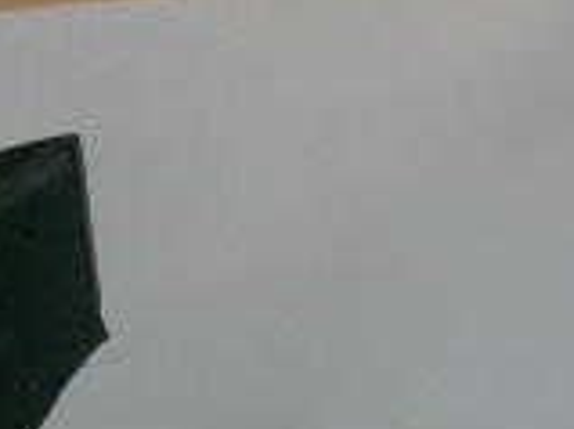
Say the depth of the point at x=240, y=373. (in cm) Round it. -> It's roughly 23 cm from the lens.
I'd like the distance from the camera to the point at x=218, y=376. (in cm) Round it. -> 23 cm from the camera.
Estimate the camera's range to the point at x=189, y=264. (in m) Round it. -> Roughly 0.26 m.
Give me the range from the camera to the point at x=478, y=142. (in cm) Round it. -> It's roughly 30 cm from the lens.
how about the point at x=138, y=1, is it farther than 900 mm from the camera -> No.
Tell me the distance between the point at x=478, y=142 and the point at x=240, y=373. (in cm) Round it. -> approx 14 cm
